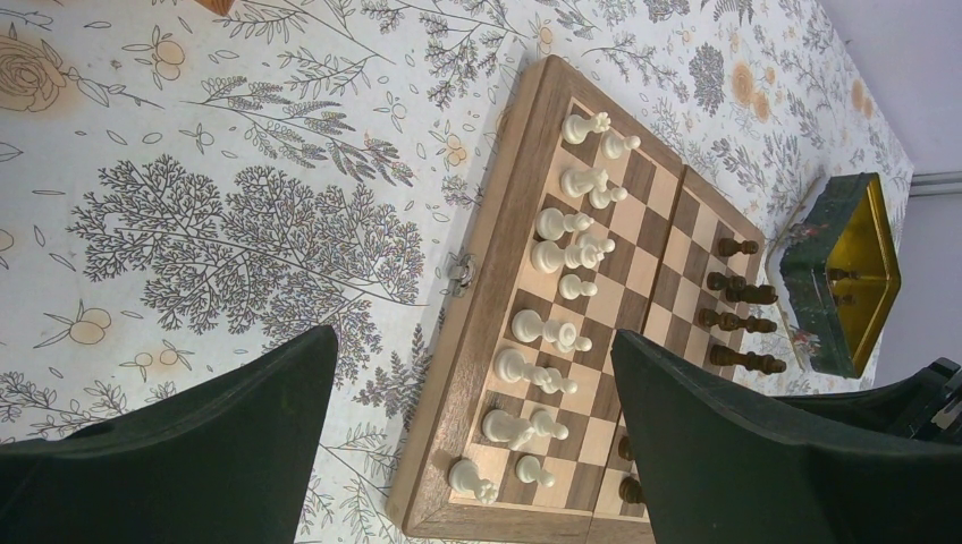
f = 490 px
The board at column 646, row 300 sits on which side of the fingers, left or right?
Right.
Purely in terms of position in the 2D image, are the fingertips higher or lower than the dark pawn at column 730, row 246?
Lower.
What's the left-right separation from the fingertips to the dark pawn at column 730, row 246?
Right: 8.1 inches.
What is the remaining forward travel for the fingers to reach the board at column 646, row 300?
5.2 inches.
